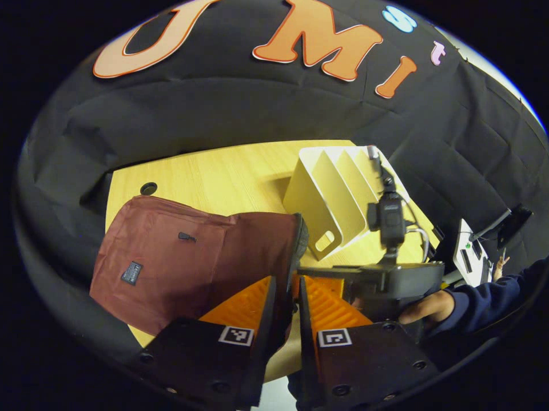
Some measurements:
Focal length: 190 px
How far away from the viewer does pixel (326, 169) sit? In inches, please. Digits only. 18.0
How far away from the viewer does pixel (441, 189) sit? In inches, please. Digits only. 33.6
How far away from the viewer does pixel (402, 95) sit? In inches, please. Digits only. 22.8
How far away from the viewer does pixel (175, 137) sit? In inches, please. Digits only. 18.8
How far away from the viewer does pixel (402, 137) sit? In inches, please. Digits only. 41.8
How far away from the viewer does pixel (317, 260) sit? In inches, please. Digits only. 17.9
